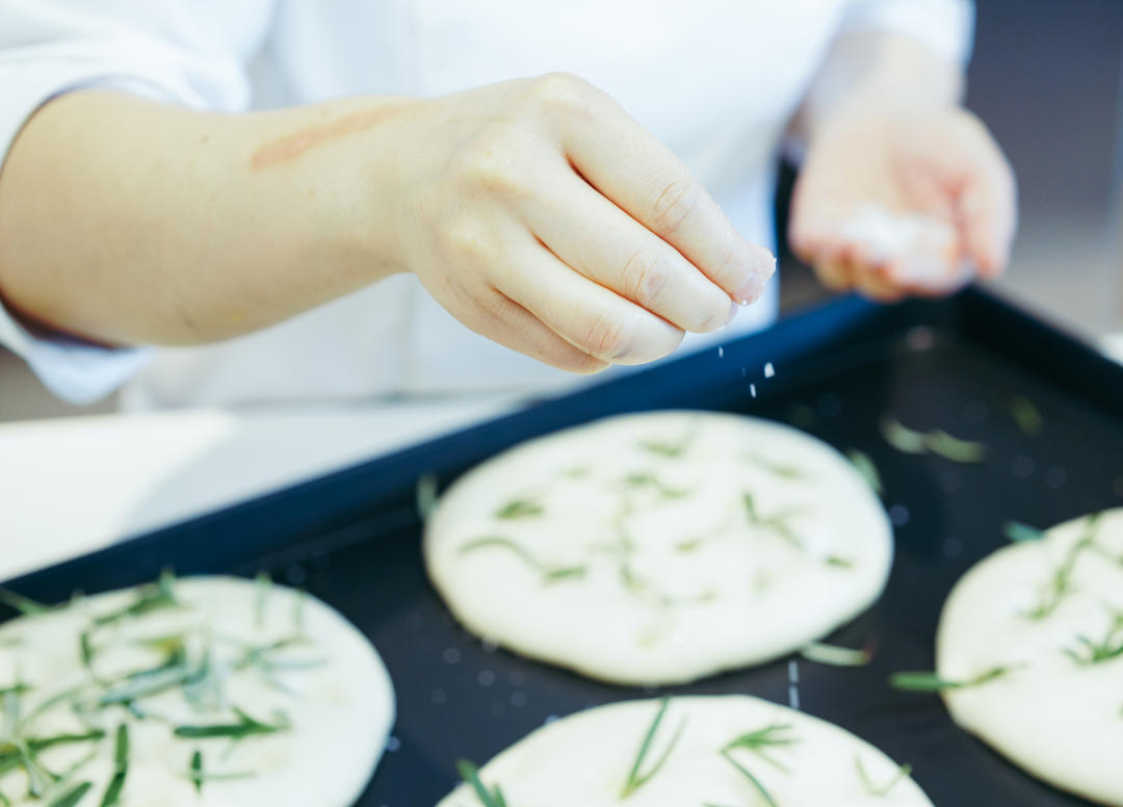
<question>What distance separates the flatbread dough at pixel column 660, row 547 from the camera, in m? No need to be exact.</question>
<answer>About 0.62 metres.</answer>
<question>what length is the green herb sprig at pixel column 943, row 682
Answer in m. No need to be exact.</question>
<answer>About 0.04 metres.</answer>
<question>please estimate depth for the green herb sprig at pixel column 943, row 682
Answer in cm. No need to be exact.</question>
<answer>About 56 centimetres.</answer>
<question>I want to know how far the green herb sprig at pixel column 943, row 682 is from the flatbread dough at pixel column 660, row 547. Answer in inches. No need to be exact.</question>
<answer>About 5 inches.</answer>
